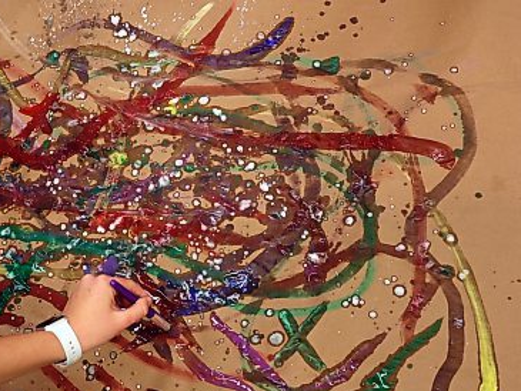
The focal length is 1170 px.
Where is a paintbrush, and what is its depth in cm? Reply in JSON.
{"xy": [134, 298], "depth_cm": 152.9}
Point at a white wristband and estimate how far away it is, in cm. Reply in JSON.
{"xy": [66, 341], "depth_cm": 143.1}
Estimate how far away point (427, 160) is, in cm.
158.8
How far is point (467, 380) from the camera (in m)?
1.500
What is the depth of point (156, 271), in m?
1.639
